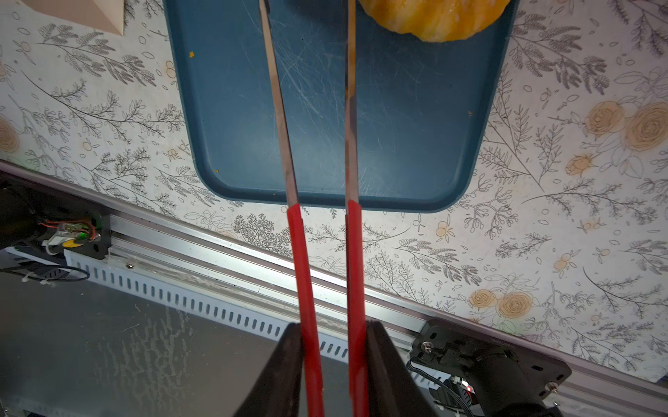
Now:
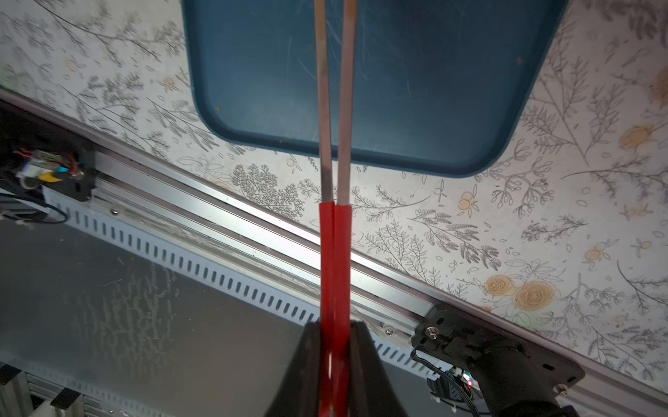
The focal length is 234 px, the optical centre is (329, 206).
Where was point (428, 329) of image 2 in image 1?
[423, 344]
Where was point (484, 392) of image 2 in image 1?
[479, 397]
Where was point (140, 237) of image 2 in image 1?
[154, 285]
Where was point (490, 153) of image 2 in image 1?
[457, 188]
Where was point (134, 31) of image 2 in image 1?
[140, 114]
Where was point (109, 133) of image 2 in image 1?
[121, 199]
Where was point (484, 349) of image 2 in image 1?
[476, 357]
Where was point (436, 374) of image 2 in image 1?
[436, 385]
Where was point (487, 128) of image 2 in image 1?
[452, 168]
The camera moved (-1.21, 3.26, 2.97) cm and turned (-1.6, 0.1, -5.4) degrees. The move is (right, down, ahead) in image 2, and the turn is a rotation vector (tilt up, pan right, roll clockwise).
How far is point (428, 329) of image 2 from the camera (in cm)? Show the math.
In image 1: (423, 344)
Lens distortion: small, but non-square pixels can throw off triangulation
Estimated depth ≈ 29.3 cm
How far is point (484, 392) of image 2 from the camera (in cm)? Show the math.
In image 1: (479, 397)
Lens distortion: small, but non-square pixels can throw off triangulation
Estimated depth ≈ 24.6 cm
